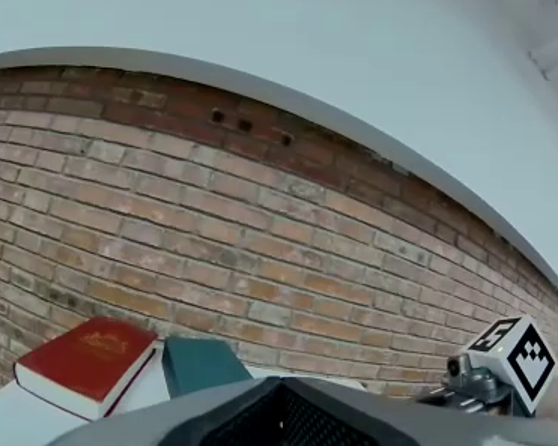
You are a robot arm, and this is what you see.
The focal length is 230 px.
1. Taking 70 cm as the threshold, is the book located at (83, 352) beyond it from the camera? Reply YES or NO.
NO
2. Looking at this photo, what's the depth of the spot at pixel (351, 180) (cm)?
Somewhere near 65.5 cm.
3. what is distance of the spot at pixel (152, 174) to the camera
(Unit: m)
Somewhere near 0.549 m.
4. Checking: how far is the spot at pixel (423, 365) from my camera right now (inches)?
Maybe 25.8 in.
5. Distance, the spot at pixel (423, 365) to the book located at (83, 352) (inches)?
~40.2 in
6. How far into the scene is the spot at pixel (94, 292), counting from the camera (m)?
I'd estimate 0.481 m.
